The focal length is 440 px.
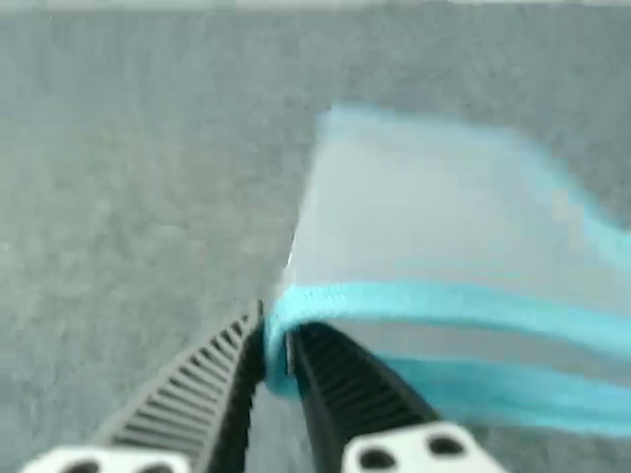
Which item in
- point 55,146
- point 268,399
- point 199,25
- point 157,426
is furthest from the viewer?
point 199,25

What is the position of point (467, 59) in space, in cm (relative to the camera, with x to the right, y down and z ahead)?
(10.5, -12.3, 30.5)

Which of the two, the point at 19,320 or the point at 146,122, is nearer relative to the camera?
the point at 19,320

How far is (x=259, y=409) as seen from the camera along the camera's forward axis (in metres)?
0.189

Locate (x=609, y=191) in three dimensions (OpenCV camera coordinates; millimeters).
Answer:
(159, -25, 241)

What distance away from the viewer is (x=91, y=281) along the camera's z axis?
22.6cm

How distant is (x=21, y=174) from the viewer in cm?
26.8

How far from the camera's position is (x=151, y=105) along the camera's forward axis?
0.299 m

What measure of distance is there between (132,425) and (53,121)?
27.7 cm

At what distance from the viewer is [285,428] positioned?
18.5 cm

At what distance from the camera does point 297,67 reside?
0.316 metres

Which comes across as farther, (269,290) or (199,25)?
(199,25)

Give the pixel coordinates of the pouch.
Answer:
(424, 226)

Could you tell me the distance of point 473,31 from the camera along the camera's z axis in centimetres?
32.3

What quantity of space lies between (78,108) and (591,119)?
328 millimetres

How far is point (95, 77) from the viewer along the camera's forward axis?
32.0cm

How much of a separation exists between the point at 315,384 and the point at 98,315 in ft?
0.527

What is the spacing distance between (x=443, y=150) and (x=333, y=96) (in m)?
0.092
